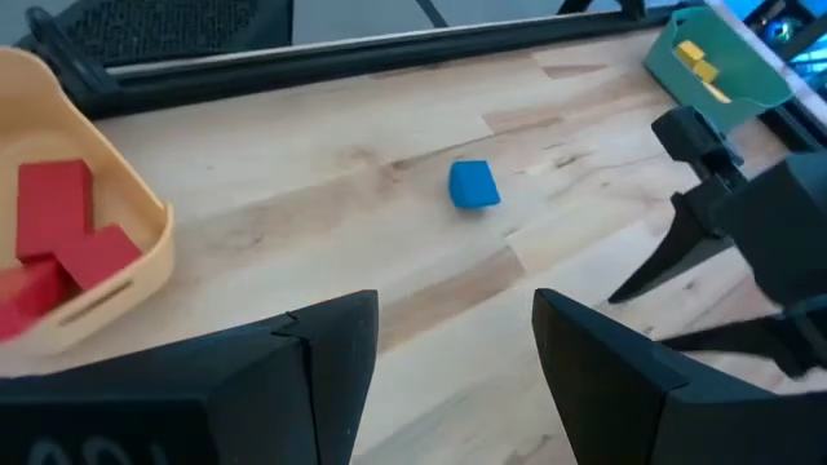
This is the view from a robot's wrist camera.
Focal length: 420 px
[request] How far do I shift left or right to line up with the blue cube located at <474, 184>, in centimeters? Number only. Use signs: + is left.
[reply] -3.4
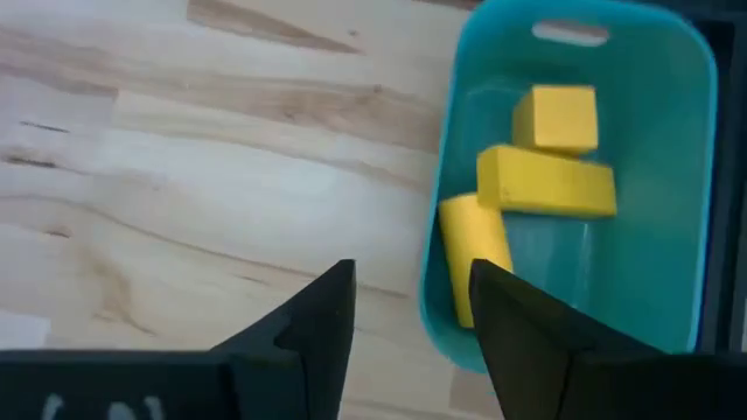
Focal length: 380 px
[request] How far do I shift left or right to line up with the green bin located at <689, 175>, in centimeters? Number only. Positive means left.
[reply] -11.9
